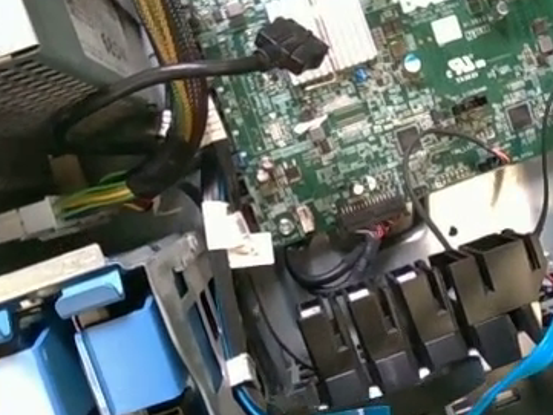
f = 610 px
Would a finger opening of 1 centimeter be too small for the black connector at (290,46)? yes
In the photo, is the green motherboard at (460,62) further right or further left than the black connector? right
